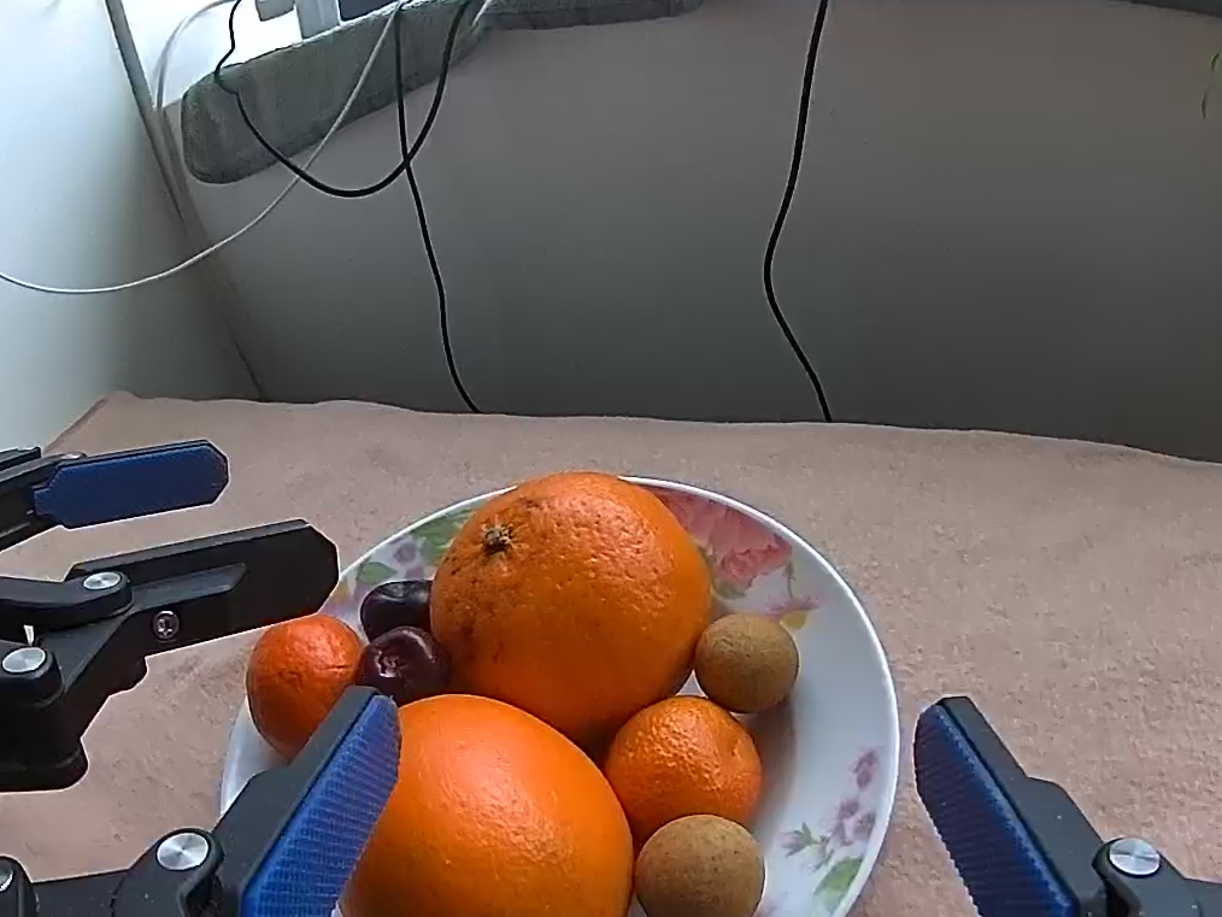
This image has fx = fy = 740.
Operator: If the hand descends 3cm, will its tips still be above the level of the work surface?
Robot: yes
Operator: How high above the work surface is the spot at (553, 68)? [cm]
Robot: 13.3
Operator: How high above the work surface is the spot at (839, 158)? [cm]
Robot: 7.1
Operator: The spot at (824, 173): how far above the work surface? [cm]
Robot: 6.2
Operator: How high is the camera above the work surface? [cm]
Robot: 17.9
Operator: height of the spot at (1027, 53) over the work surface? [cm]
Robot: 13.1
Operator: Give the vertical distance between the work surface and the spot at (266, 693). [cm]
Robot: 5.0
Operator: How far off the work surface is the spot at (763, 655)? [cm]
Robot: 3.8
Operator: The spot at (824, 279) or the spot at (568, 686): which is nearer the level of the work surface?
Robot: spot at (824, 279)
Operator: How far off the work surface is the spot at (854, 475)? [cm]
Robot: 0.0
